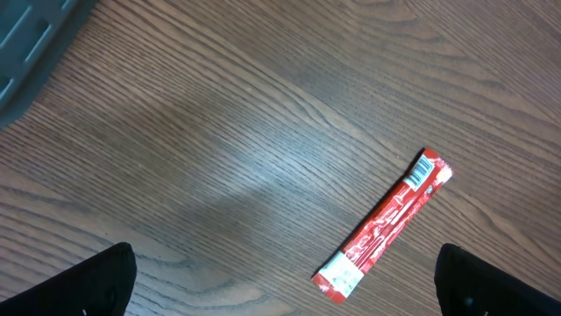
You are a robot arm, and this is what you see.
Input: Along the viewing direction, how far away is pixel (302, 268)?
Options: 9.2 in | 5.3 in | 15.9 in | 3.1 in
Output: 9.2 in
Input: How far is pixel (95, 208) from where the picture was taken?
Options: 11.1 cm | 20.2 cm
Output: 20.2 cm
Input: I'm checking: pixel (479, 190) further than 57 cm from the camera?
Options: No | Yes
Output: No
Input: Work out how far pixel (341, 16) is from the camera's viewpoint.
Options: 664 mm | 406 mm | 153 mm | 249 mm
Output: 249 mm
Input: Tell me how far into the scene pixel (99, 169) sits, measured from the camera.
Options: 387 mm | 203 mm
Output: 203 mm
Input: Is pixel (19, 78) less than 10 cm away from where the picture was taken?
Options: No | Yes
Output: No
